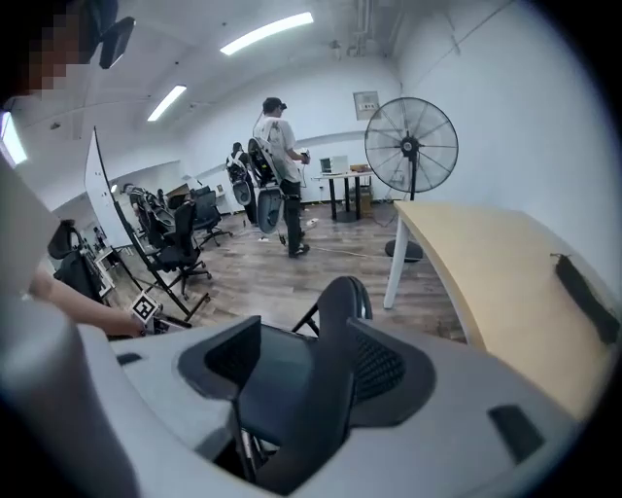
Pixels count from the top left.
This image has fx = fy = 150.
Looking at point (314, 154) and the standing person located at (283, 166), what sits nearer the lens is the standing person located at (283, 166).
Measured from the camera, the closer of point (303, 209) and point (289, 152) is point (289, 152).
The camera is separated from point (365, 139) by one hundred eleven centimetres.
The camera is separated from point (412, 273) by one hundred twenty centimetres.
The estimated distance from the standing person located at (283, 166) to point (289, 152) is sixteen centimetres.
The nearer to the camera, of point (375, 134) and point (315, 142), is point (375, 134).
